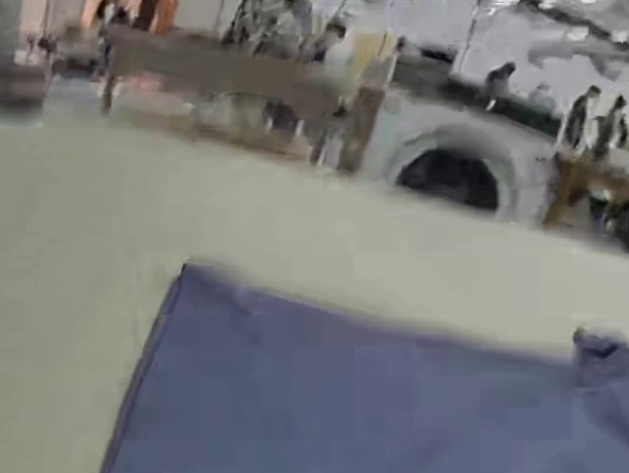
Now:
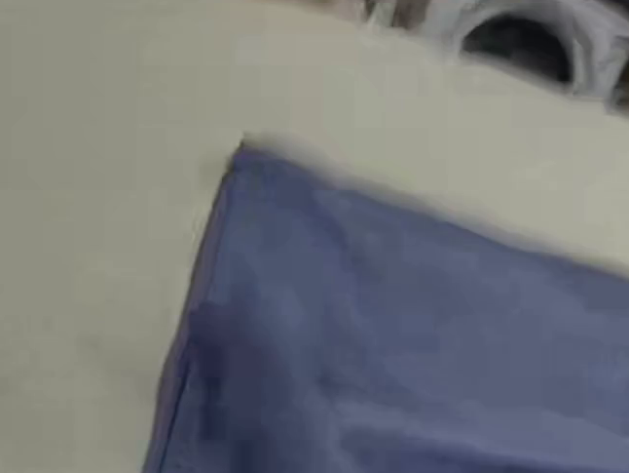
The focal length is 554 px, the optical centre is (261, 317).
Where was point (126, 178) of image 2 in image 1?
[111, 280]
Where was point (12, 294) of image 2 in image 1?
[45, 336]
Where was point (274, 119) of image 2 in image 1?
[221, 246]
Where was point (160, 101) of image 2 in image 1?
[133, 233]
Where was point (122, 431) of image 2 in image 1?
[108, 400]
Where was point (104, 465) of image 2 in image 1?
[98, 414]
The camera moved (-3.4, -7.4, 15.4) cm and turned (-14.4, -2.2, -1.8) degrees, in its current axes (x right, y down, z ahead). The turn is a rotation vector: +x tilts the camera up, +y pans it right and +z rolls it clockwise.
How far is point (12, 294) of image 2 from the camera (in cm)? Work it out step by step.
Same point in image 1: (45, 336)
Lens distortion: too large to triangulate
Depth by eye ≈ 21.1 cm
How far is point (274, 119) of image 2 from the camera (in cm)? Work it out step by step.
Same point in image 1: (221, 246)
Lens distortion: too large to triangulate
Depth by eye ≈ 39.4 cm
